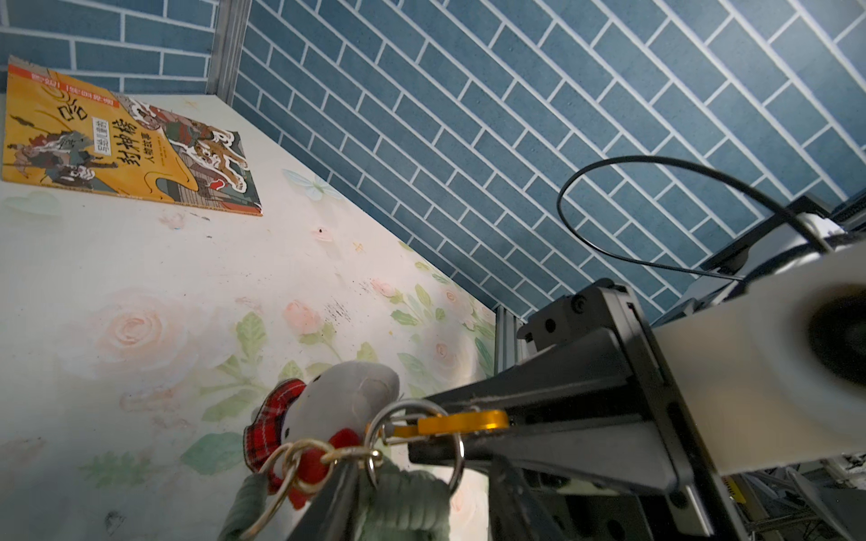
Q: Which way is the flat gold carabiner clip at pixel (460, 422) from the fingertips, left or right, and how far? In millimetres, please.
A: 12 mm right.
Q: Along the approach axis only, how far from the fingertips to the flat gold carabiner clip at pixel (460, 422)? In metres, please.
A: 0.008 m.
